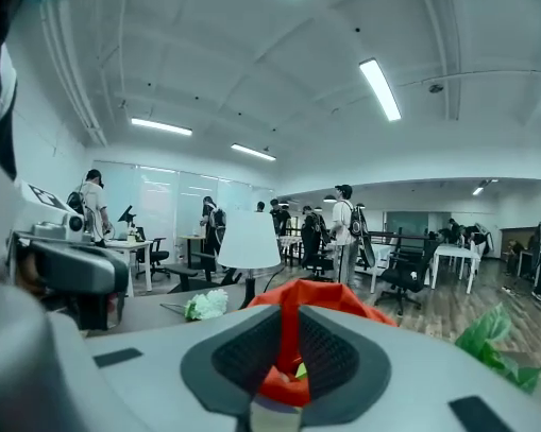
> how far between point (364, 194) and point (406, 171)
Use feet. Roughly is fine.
The vector from point (364, 194) to point (406, 171) has a length of 7 ft.
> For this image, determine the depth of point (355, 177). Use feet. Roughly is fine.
From the lens, point (355, 177) is about 12 ft away.
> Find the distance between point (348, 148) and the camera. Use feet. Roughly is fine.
The photo places point (348, 148) at a depth of 12 ft.
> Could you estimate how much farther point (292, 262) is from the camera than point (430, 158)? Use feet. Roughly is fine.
From the camera, point (292, 262) is more distant than point (430, 158) by 6 ft.
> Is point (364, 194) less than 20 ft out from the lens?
Yep.
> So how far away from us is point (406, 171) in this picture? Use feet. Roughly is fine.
The range from the camera to point (406, 171) is 9 ft.
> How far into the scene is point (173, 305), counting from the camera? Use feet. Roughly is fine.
Point (173, 305) is at a depth of 2 ft.
